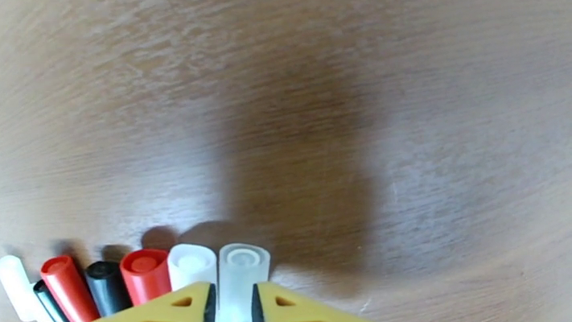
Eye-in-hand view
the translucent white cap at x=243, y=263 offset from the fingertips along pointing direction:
1.1cm
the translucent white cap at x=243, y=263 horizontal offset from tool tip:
0.2cm left
